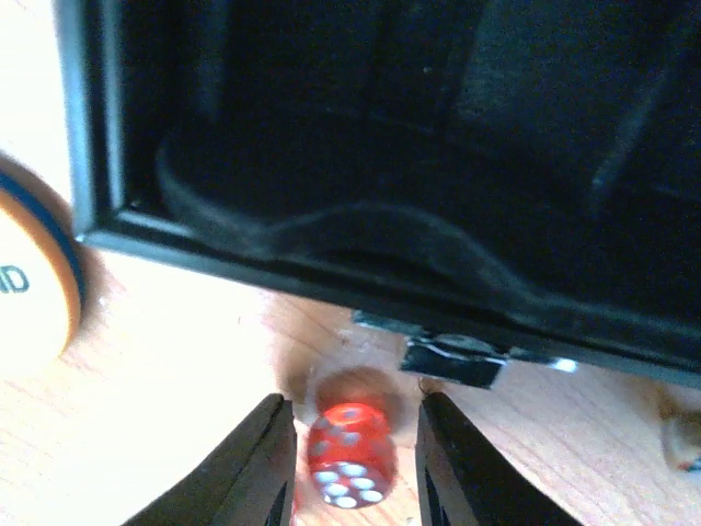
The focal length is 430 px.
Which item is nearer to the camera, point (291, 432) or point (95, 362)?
point (291, 432)

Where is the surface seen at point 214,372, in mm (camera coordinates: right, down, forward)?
(-31, 25, 96)

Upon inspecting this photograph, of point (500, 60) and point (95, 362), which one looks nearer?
point (500, 60)

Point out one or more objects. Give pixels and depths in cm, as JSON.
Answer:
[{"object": "silver latch", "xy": [455, 359], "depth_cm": 5.1}]

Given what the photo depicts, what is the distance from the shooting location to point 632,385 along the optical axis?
8.9 centimetres

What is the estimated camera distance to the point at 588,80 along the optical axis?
0.185ft

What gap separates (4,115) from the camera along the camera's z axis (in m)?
0.072

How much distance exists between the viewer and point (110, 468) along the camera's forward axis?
11.7 cm

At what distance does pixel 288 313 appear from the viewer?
87 mm

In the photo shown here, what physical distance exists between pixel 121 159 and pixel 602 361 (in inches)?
2.06

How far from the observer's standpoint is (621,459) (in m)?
0.099

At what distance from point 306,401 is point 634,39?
8.8cm

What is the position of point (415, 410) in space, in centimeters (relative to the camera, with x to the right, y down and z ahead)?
(1.5, 3.3, 9.7)

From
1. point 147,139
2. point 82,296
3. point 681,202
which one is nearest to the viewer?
point 147,139

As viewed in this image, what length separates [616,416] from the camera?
3.67 inches

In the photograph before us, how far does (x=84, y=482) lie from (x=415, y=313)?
0.415 ft

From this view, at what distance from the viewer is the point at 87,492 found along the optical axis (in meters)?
0.123

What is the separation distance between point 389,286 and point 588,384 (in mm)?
70
